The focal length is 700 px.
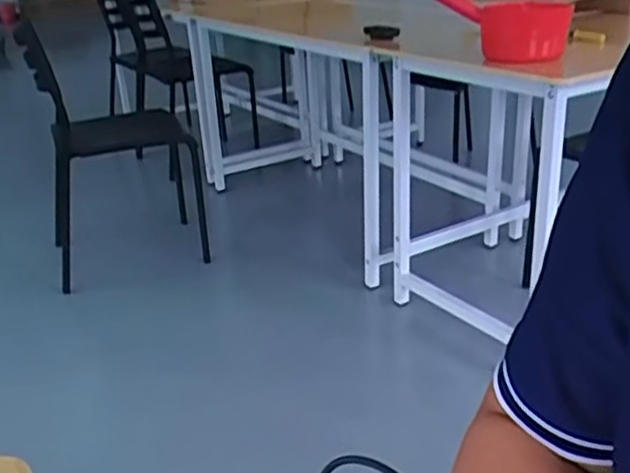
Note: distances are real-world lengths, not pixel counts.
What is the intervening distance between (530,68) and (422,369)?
82.0cm

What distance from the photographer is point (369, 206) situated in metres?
1.877

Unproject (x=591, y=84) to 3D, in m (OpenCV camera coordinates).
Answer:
(0.527, -0.289, 1.337)

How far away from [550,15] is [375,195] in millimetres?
650

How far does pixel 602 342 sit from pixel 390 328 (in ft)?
5.064

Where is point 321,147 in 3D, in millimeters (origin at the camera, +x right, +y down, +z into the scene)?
(24, -333, 2648)

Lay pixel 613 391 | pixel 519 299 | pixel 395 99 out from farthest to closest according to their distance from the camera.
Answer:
pixel 519 299, pixel 395 99, pixel 613 391

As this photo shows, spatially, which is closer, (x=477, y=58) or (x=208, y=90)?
(x=477, y=58)

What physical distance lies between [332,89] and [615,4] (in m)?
1.178

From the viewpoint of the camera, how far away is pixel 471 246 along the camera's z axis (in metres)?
2.057

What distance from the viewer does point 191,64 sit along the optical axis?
245.3cm

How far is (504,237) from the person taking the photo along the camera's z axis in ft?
6.951

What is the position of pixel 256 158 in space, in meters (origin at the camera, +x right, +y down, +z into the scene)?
(-0.205, -0.271, 2.452)

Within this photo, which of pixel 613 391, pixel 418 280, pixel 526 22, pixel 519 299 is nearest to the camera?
pixel 613 391

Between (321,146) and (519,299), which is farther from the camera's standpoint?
(321,146)

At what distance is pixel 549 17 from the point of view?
1423 mm

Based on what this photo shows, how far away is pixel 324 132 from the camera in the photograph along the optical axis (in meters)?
2.665

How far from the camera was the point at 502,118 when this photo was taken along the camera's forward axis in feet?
6.383

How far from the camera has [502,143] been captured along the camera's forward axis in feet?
6.517

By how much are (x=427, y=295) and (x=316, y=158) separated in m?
0.951

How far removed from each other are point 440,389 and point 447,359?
0.085m

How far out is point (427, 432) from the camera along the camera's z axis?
175.0 centimetres

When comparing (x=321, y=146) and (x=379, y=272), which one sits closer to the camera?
(x=379, y=272)
